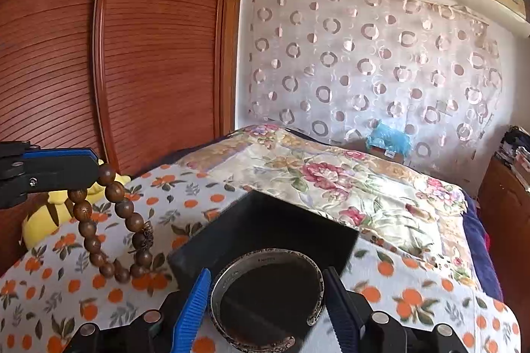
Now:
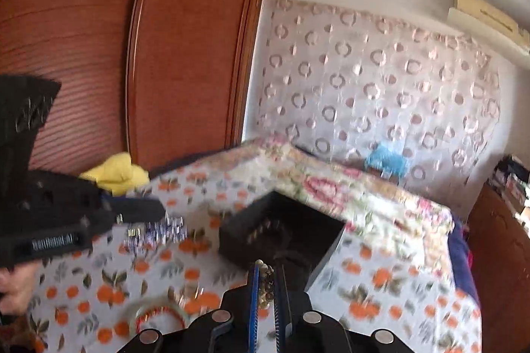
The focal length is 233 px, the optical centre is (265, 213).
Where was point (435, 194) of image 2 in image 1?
[442, 171]
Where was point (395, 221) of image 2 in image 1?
[407, 204]
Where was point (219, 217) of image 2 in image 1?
[185, 233]
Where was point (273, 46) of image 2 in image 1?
[257, 30]
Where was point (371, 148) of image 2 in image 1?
[371, 126]
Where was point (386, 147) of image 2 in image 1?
[387, 125]
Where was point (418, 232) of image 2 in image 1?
[431, 215]
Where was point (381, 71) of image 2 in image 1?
[374, 45]
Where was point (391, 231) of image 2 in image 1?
[403, 216]
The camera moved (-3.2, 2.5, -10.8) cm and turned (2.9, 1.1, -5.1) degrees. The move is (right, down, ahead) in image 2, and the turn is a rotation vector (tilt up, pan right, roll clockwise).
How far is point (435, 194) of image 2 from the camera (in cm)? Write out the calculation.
Match in image 1: (442, 171)
Lens distortion: too large to triangulate
Estimated depth ~ 168.2 cm
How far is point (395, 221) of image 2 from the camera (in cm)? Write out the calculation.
Match in image 1: (407, 204)
Lens distortion: too large to triangulate
Estimated depth ~ 101.1 cm
